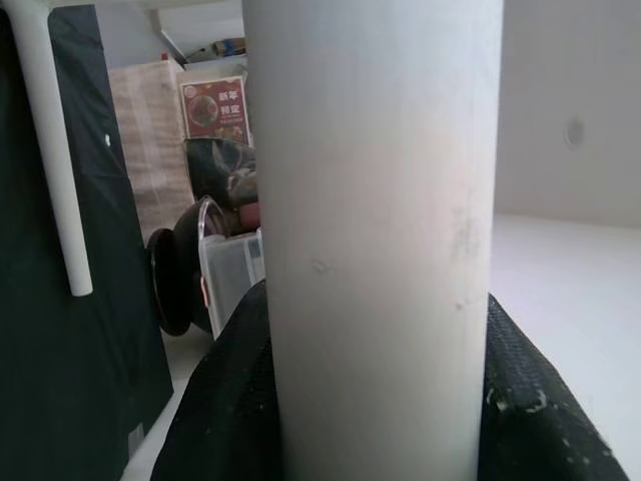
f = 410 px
Report the depth value at the spot at pixel (x=376, y=275). Report lengths in centimetres.
Answer: roughly 5.5 centimetres
Can you estimate how far the spot at pixel (x=181, y=167) is from the spot at pixel (x=376, y=275)? Report lengths in centimetres.
Answer: roughly 124.8 centimetres
distance from the spot at pixel (x=267, y=367) to the spot at pixel (x=176, y=153)? Report lengths in centimetres.
Answer: roughly 125.0 centimetres
How much further from the camera does the spot at pixel (x=181, y=167) appear to be than the spot at pixel (x=267, y=367)? Report lengths in centimetres.
Answer: roughly 114.7 centimetres
